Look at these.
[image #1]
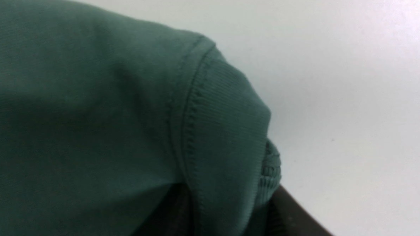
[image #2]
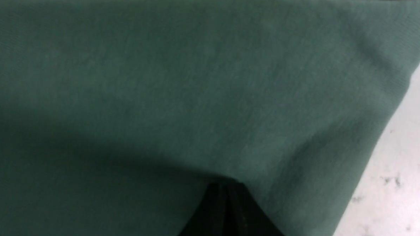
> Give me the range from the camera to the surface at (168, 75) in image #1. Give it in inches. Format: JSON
{"estimate_in": 4.1}
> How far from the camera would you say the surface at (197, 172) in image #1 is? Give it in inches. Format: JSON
{"estimate_in": 4.0}
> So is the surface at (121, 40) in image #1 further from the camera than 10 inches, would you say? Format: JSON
{"estimate": false}
